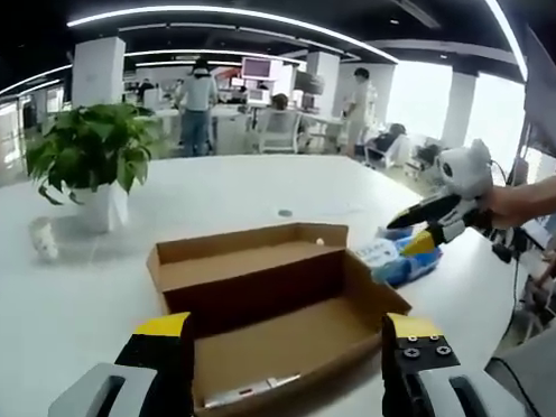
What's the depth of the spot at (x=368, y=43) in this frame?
436 centimetres

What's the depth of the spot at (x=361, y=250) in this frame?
42 centimetres

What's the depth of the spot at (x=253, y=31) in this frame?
450 centimetres

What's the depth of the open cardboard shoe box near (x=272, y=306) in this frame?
34 centimetres

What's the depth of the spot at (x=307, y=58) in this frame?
572 centimetres

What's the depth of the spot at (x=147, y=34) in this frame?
381 centimetres

